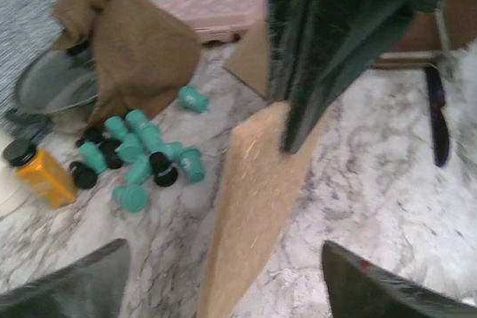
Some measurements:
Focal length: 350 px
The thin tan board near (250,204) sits 0.028 m from the gripper's fingertips.
